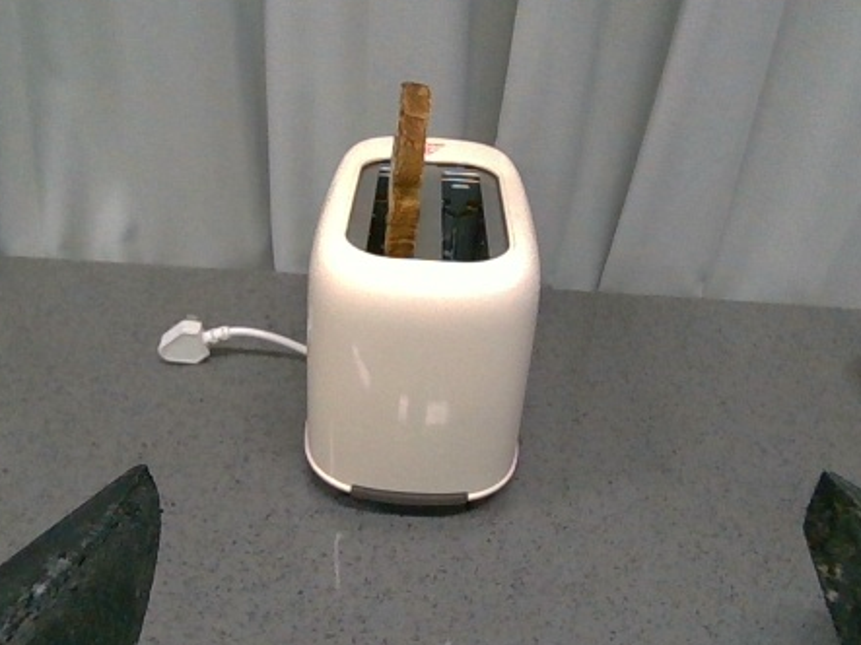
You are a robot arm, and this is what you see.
the toaster width (real) (mm) = 123
the toaster distance from lens (mm) = 405
